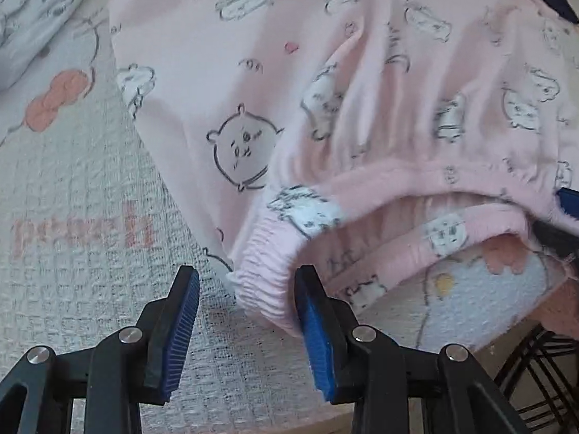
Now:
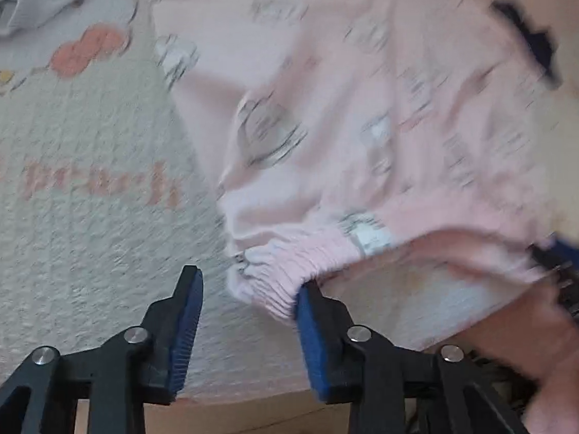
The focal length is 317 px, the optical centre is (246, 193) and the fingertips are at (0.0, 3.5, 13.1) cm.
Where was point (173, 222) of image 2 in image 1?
[150, 263]
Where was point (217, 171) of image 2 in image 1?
[189, 200]
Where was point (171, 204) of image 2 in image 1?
[146, 244]
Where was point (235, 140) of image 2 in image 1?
[206, 157]
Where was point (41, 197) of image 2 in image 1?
[29, 253]
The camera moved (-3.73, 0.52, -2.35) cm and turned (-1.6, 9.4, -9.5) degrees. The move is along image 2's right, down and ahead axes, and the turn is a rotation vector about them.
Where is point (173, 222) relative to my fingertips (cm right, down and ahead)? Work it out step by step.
Same point in image 1: (150, 263)
Lens distortion: small
Without the rotation = (150, 263) rotated by (1.6, -9.4, 9.5) degrees = (80, 236)
Shift in x = 80 - 173 = -93 px
Pixels from centre = 80 - 246 = -166 px
Depth = (focal length * move right - pixels from centre * move ahead) / shift = (317 * (-3.73) - (-166) * (-2.35)) / (-93) = (-1182.41 - 390.1) / (-93) = -1572.51 / (-93) = 16.9 cm
Right of the camera = (x - centre x) * depth / focal length = (173 - 246) * 16.9 / 317 = -3.9 cm
Down from the camera = (y - centre y) * depth / focal length = (222 - 193) * 16.9 / 317 = 1.5 cm
Offset = (right, down, depth) - fingertips = (-3.9, 1.5, 16.9) - (0.0, 3.5, 13.1) = (-3.9, -2.0, 3.8) cm
Would closing now pinch that exact spot? no
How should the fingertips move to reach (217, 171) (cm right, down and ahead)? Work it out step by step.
Same point in image 1: (189, 200)
Lens distortion: small
Without the rotation = (189, 200) rotated by (1.6, -9.4, 9.5) degrees = (134, 177)
Shift in x = 134 - 217 = -83 px
Pixels from centre = 134 - 246 = -112 px
Depth = (focal length * move right - pixels from centre * move ahead) / shift = (317 * (-3.73) - (-112) * (-2.35)) / (-83) = (-1182.41 - 263.2) / (-83) = -1445.61 / (-83) = 17.4 cm
Right of the camera = (x - centre x) * depth / focal length = (217 - 246) * 17.4 / 317 = -1.6 cm
Down from the camera = (y - centre y) * depth / focal length = (171 - 193) * 17.4 / 317 = -1.2 cm
Offset = (right, down, depth) - fingertips = (-1.6, -1.2, 17.4) - (0.0, 3.5, 13.1) = (-1.6, -4.7, 4.3) cm
Would closing now pinch that exact spot? no
